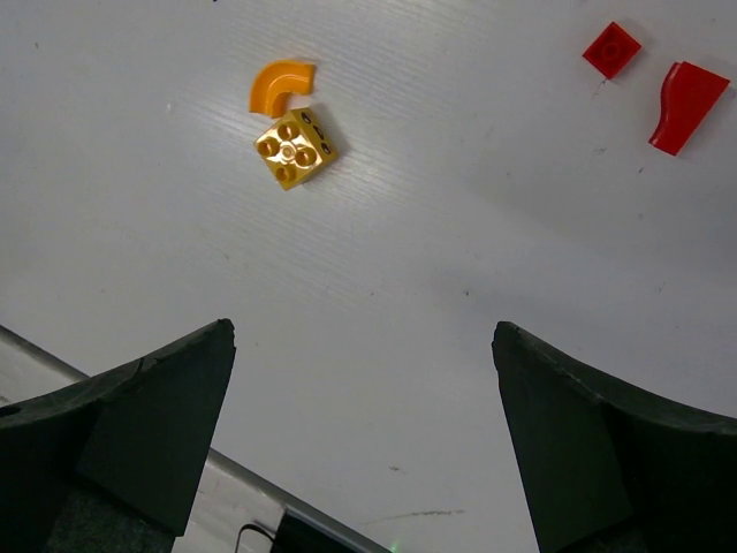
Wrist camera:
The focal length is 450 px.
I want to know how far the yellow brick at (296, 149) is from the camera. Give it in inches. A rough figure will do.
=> 9
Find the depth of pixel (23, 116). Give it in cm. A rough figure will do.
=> 32
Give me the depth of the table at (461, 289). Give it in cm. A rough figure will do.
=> 26
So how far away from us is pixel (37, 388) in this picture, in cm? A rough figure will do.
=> 46
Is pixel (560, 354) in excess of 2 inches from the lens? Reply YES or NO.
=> YES.
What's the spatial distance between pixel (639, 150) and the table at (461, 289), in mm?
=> 111
